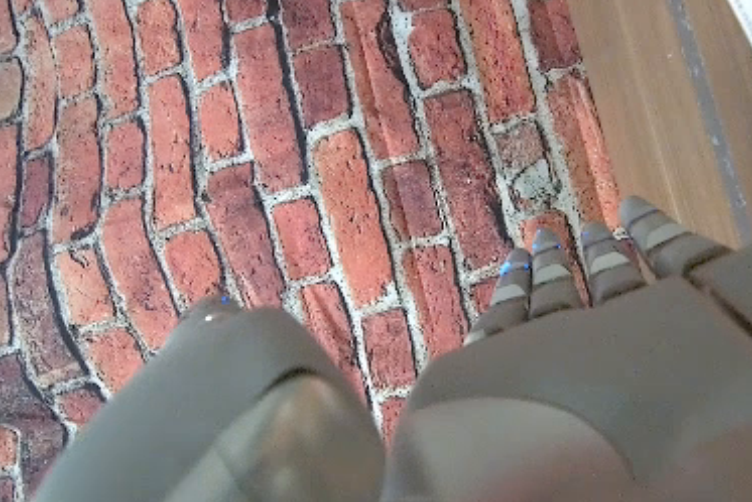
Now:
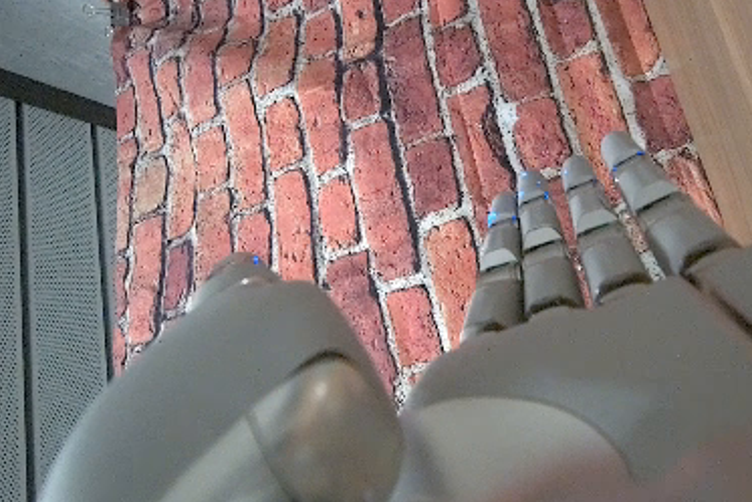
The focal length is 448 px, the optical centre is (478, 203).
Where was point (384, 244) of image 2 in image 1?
[270, 155]
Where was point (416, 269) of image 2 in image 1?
[303, 180]
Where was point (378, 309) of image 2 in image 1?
[263, 222]
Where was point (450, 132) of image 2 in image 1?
[342, 39]
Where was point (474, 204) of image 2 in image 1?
[365, 115]
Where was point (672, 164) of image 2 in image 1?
[562, 83]
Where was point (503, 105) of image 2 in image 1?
[398, 14]
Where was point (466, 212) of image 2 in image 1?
[357, 123]
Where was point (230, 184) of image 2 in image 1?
[98, 90]
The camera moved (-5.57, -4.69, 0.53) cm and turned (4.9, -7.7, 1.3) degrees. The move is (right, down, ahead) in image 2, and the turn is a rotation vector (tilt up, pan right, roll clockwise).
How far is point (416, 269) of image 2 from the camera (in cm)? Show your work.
Match in image 1: (303, 180)
Lens distortion: small
Without the rotation = (303, 180) rotated by (-4.9, 7.7, -1.3) degrees = (369, 222)
Parallax in x = 369 - 416 = -47 px
Pixels from centre = 369 - 478 = -109 px
Depth = (focal length × move right - pixels from centre × move ahead) / parallax = (448 × (-5.57) - (-109) × 0.53) / (-47) = (-2495.36 - (-57.77)) / (-47) = -2437.59 / (-47) = 51.9 cm
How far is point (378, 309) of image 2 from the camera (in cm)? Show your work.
Match in image 1: (263, 222)
Lens distortion: small, but non-square pixels can throw off triangulation
Depth by eye ≈ 53.7 cm
